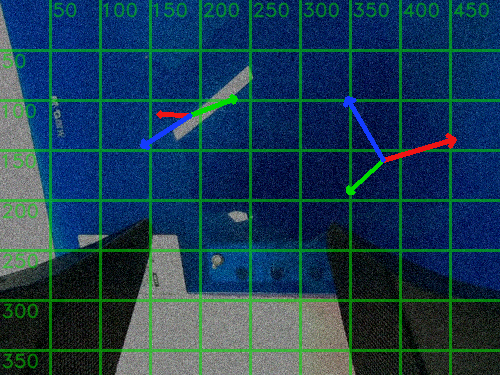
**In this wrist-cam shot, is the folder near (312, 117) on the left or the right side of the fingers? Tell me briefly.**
Right, I think.

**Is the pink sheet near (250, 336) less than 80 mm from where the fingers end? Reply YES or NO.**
NO

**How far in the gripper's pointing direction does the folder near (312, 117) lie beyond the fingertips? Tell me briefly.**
Around 54 mm to go.

